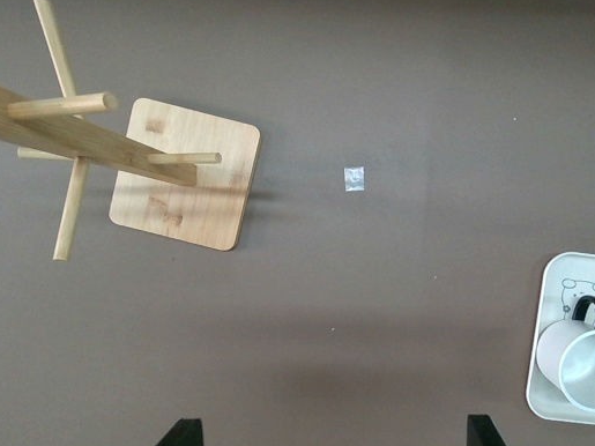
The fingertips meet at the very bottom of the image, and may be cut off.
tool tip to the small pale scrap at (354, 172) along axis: 41 cm
